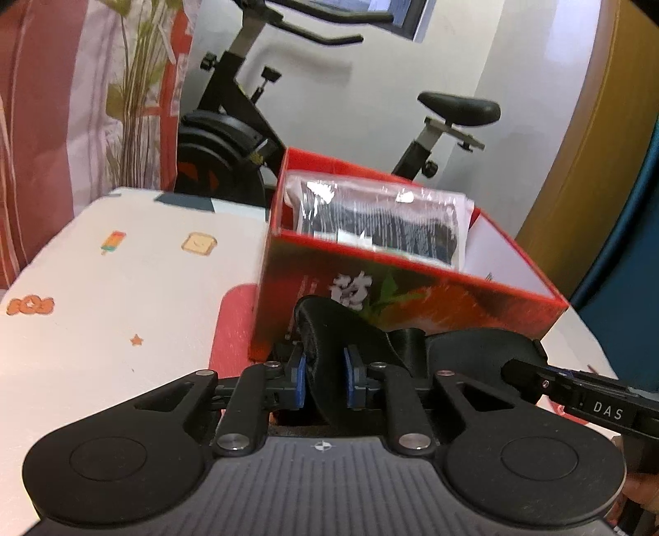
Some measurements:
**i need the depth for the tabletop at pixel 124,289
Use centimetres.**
26.7 centimetres.

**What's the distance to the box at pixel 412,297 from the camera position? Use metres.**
0.220 metres.

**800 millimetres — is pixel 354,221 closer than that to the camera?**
Yes.

